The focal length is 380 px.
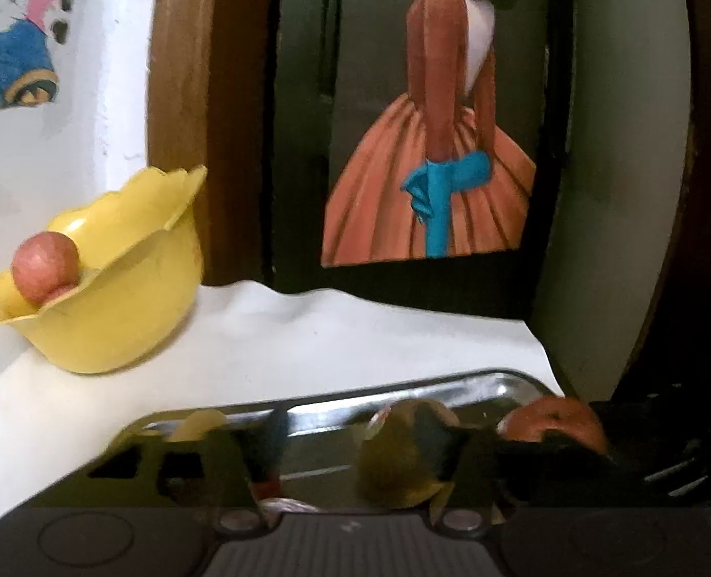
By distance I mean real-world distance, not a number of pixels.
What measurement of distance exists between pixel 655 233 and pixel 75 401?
1.16 meters

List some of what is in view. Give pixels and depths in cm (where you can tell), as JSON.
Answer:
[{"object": "red apple", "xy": [44, 268], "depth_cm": 23.5}, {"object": "steel tray", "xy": [451, 386], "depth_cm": 26.1}, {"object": "yellow scalloped bowl", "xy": [113, 296], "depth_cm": 20.3}, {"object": "brown kiwi", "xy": [400, 455]}]

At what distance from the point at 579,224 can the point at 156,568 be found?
4.631 ft

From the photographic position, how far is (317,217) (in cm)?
68.9

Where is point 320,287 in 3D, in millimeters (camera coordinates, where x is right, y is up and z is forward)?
(-69, 2, 756)

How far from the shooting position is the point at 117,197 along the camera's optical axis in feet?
1.07

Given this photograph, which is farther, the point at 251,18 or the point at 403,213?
the point at 403,213

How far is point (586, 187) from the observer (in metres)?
1.10

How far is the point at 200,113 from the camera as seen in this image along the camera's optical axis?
36.8 centimetres

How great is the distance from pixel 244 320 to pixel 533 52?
3.128 feet

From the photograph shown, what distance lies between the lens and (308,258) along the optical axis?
0.71 m

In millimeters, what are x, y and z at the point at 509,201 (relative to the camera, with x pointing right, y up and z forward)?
(397, 230, 911)

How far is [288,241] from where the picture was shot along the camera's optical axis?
681mm

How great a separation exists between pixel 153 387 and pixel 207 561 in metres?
0.25

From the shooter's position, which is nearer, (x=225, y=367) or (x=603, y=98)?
(x=225, y=367)

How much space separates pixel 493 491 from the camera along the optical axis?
0.06 metres

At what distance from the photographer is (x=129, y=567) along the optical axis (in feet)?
0.12

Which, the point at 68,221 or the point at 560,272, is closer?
the point at 68,221
